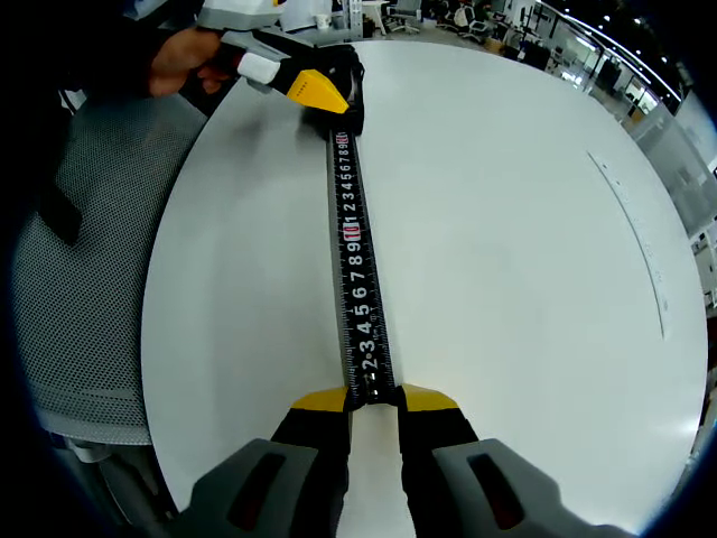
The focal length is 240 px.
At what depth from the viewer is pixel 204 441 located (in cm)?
11.0

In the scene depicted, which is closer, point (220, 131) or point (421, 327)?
point (421, 327)

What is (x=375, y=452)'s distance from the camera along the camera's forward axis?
0.112m

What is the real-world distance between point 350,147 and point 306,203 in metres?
0.061

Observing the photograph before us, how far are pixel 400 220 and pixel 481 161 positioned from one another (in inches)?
4.32

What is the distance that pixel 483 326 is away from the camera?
137mm

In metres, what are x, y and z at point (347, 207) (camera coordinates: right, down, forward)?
(-0.013, -0.044, 0.151)

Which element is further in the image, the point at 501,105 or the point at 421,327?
the point at 501,105

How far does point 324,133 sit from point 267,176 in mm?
73

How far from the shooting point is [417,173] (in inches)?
7.12

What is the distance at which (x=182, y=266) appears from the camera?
0.522 ft

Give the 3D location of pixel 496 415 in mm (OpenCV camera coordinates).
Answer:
(83, 90, 116)

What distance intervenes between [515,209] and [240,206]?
23.4 cm

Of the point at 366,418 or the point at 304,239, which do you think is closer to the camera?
the point at 366,418

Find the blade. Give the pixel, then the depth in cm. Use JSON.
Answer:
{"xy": [356, 270], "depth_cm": 13.4}

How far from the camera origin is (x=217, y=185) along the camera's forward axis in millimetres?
189

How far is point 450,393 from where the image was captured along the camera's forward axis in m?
0.124

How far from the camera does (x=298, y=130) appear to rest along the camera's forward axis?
21.0cm
